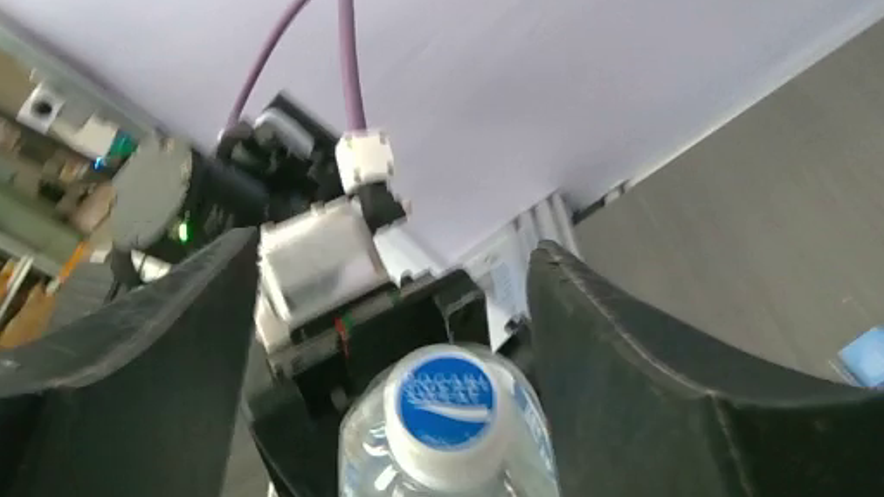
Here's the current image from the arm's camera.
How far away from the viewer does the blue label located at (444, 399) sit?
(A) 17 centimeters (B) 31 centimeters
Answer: A
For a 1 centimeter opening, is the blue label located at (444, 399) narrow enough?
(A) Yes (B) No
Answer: B
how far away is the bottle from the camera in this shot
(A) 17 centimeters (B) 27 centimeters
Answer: A
